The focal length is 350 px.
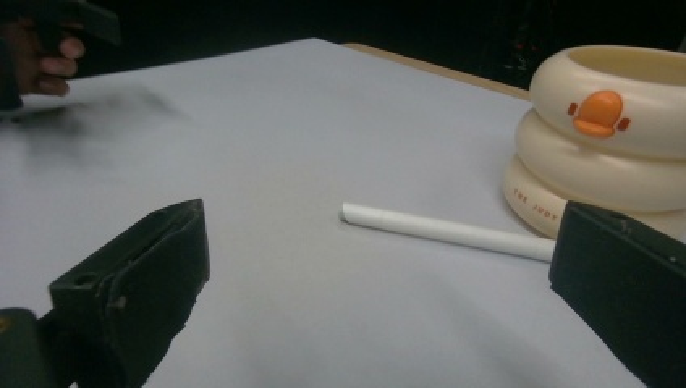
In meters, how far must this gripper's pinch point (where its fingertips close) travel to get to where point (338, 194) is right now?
0.146

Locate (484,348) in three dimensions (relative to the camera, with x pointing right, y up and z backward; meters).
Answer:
(0.065, -0.071, -0.160)

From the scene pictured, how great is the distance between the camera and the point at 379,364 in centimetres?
15.4

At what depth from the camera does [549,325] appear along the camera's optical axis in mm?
169

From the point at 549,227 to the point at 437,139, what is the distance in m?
0.141

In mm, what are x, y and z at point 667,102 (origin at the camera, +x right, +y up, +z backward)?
(146, 41, -157)

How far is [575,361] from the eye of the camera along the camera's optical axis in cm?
15.4

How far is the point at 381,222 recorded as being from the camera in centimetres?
22.4

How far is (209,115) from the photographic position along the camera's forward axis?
372 millimetres

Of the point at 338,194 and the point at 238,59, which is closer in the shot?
the point at 338,194

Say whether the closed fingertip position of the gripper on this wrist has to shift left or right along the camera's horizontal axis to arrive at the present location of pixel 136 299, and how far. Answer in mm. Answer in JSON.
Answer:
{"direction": "left", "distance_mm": 46}

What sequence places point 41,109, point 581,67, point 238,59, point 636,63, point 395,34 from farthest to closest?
point 395,34 → point 238,59 → point 41,109 → point 636,63 → point 581,67

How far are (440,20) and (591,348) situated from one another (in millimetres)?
1507

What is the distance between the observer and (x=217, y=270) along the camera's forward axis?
0.650 feet

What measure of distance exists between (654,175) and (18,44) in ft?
1.574

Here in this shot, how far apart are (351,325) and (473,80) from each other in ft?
1.544

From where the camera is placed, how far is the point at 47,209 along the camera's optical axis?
243 mm

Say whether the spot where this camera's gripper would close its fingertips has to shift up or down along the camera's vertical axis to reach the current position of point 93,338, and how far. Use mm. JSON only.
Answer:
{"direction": "down", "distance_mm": 17}

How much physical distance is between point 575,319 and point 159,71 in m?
0.548

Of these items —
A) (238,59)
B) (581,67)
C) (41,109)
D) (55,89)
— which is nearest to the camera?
(581,67)

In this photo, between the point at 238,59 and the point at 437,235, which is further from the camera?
the point at 238,59

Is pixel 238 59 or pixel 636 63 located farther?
pixel 238 59

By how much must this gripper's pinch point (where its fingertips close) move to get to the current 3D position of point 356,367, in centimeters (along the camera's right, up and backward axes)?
(-0.3, -6.9, -4.0)

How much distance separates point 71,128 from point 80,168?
93 mm

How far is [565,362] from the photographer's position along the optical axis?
0.505 feet

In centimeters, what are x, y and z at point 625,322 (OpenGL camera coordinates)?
(5.7, -2.6, -7.1)

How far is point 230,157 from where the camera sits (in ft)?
0.987
